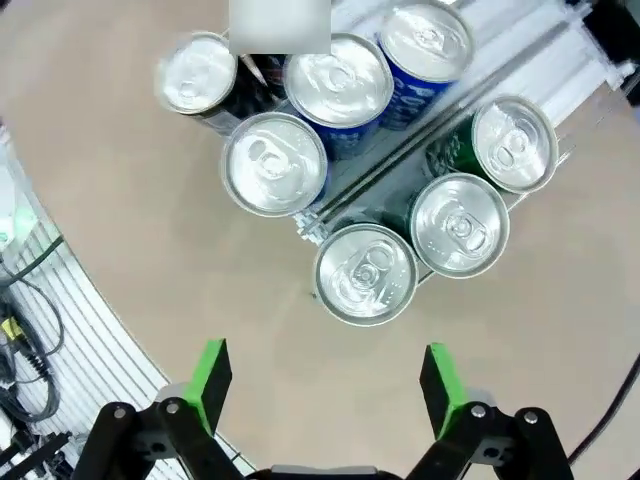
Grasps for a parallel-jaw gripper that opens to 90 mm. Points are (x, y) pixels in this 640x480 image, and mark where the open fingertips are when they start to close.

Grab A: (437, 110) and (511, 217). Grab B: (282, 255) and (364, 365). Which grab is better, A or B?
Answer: A

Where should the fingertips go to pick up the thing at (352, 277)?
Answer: [[407, 156], [490, 272]]

